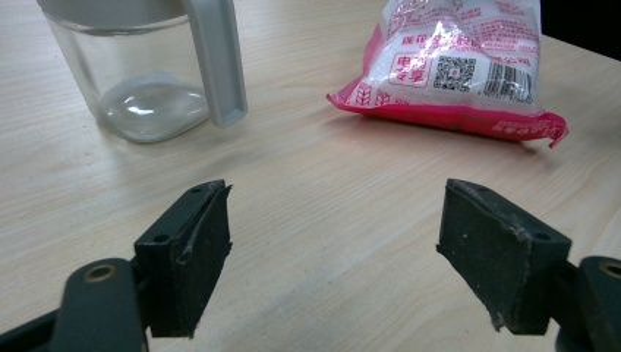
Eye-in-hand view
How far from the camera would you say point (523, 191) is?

7.4 inches

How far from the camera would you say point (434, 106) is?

7.9 inches

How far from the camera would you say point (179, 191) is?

6.9 inches

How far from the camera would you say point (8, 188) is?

6.7 inches

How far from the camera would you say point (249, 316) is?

5.0 inches

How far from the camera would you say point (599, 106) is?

10.7 inches

